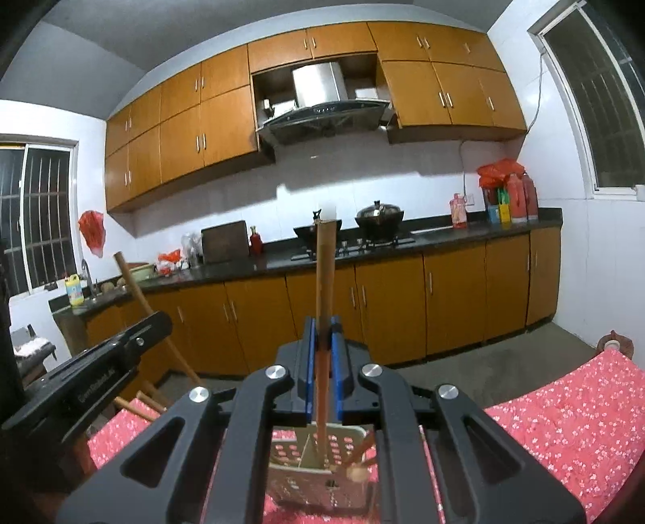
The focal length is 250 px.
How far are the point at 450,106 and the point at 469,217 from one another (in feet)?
2.861

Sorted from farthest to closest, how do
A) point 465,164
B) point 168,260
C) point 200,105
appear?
point 168,260 > point 465,164 > point 200,105

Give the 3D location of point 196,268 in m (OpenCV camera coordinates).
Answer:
(-1.005, 0.043, 1.807)

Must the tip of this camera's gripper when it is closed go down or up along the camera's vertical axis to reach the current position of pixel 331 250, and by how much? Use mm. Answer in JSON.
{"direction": "up", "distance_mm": 42}

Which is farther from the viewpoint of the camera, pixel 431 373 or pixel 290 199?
pixel 290 199

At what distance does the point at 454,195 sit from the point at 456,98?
74.4 centimetres

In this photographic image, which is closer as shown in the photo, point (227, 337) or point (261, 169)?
point (227, 337)

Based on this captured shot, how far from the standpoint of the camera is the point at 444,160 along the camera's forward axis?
1651 millimetres

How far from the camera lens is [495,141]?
5.073 feet

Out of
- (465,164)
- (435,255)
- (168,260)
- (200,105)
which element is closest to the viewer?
(435,255)

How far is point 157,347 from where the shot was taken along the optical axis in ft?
4.871

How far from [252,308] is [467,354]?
4.538 feet

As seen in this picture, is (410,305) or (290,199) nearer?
(410,305)

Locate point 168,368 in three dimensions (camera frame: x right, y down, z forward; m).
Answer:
(-1.203, 0.832, 1.550)

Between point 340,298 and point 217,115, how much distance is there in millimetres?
1460

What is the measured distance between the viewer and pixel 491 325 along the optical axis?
1282 mm

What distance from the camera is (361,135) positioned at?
1.687m

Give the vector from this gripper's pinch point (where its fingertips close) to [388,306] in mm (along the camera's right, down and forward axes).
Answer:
(363, 205, 1184)

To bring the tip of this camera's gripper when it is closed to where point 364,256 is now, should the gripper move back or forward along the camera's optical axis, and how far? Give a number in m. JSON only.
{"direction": "forward", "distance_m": 1.146}

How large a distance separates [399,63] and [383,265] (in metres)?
1.391

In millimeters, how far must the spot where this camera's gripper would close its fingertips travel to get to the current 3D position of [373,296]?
1220

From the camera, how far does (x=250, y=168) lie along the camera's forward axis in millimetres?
1762

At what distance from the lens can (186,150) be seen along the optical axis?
1447 mm

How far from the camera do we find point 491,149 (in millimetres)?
1578

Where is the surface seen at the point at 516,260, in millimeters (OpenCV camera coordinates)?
(1213, -17, 1190)

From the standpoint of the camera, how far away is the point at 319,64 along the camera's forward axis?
1321 mm

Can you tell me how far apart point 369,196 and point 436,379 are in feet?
4.340
